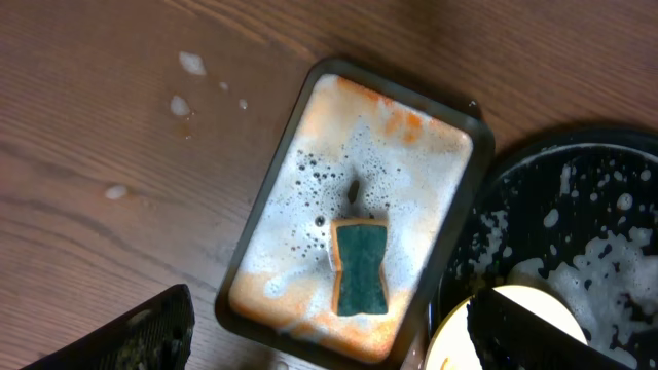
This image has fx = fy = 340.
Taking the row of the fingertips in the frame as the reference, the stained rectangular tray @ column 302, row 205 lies above it.
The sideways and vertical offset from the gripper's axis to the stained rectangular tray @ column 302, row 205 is 3 centimeters left and 10 centimeters down.
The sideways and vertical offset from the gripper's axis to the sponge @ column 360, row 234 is 3 centimeters right and 11 centimeters down.
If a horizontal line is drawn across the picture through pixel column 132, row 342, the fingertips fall above it.
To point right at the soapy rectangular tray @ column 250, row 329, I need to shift 8 centimeters left and 21 centimeters down.
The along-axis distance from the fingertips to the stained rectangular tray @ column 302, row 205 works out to 23 centimeters.
